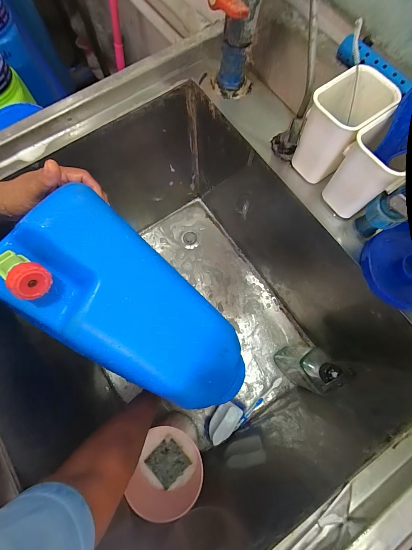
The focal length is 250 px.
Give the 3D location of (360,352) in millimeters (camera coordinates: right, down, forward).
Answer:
(307, 153, 501)

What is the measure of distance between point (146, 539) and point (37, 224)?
60.0 centimetres

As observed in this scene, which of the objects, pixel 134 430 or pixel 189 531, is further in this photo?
pixel 189 531

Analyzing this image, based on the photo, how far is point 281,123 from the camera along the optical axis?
0.43 metres

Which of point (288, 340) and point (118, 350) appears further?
point (288, 340)

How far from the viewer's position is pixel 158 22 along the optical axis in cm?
82.3

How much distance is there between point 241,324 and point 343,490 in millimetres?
455

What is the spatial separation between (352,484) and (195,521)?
0.36 meters

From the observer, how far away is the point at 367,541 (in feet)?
0.83

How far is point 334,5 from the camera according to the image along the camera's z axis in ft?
1.24

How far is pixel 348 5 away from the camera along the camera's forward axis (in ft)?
1.18

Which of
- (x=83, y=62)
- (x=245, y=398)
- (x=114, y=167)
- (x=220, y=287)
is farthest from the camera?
(x=83, y=62)

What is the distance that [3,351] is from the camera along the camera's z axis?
405 millimetres

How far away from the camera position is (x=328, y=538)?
0.887 ft

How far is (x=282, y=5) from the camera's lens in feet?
1.36

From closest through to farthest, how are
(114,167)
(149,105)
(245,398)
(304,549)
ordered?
(304,549) < (149,105) < (114,167) < (245,398)

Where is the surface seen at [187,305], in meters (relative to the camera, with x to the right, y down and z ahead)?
(-0.028, 0.047, 0.385)

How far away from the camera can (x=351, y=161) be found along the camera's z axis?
12.08 inches

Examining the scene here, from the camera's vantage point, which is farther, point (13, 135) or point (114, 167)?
point (114, 167)

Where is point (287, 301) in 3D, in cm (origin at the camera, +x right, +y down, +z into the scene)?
(24.3, 8.1, 75.2)

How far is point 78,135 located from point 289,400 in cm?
76.8

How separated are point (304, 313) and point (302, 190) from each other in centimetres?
43.5

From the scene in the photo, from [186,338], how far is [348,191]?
1.007 feet
